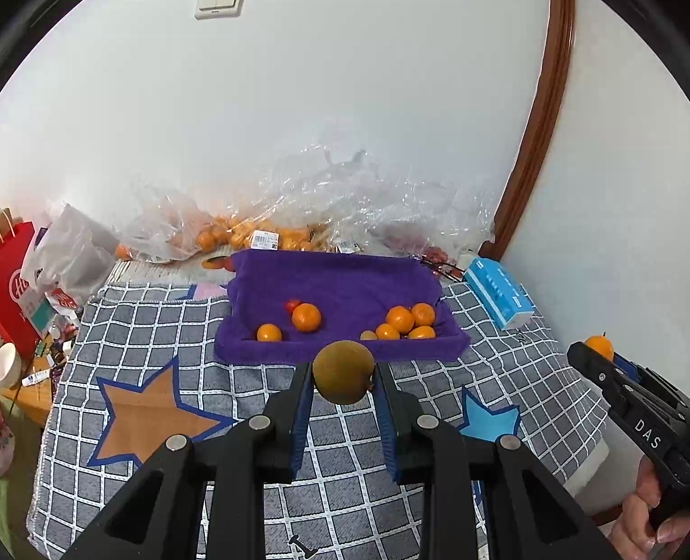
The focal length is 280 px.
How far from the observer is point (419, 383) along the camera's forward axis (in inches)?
14.11

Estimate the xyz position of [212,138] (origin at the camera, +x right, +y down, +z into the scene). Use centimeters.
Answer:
(-26.0, -28.8, 45.5)

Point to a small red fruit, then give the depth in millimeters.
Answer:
(292, 305), 400 millimeters

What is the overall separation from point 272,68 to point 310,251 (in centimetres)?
37.5

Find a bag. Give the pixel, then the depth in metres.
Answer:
(238,237), 0.515 metres

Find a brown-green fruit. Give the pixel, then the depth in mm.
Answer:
(343,372), 107 mm

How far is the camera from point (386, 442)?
7.7 centimetres

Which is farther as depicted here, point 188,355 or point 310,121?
point 310,121

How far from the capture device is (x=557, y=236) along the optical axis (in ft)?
1.833

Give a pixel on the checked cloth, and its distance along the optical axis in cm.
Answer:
(130, 320), 32.8 cm

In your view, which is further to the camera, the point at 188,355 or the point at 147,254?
the point at 147,254

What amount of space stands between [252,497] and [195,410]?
0.280 meters

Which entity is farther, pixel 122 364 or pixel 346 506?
pixel 122 364

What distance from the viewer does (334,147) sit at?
1.749ft

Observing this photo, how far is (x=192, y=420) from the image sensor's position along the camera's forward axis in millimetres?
247

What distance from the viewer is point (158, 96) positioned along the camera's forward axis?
35.9 centimetres

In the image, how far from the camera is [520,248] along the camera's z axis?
0.687 metres

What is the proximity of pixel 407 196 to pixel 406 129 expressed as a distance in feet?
0.728

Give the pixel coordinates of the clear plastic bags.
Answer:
(347, 199)

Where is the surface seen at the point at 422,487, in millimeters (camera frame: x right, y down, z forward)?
(87, 227, 233)

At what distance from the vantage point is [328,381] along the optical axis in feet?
0.348

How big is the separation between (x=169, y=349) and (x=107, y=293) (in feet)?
0.600
